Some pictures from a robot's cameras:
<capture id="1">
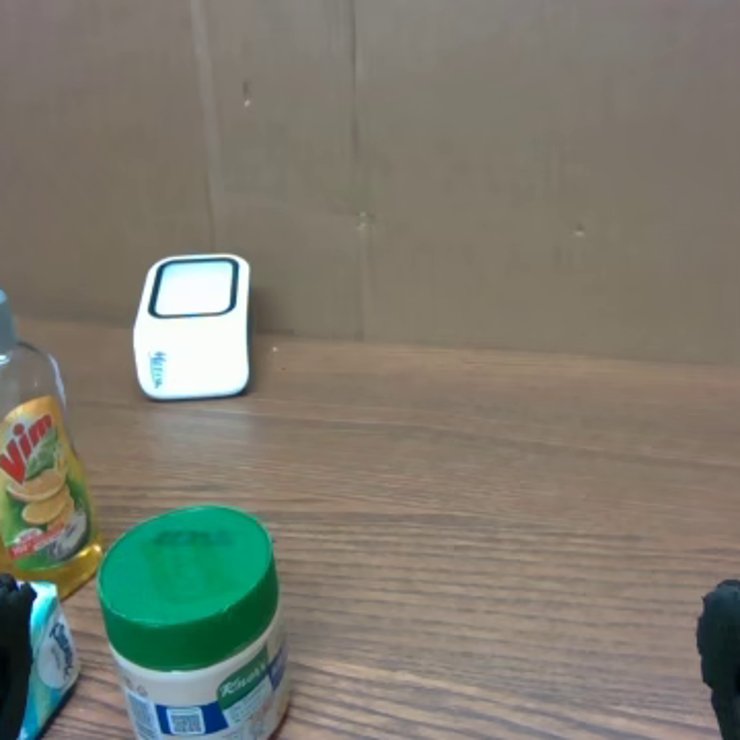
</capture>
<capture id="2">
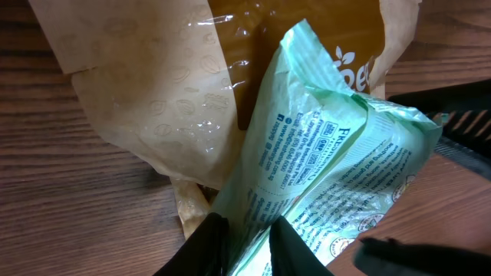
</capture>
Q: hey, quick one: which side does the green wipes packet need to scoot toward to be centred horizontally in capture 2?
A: Left
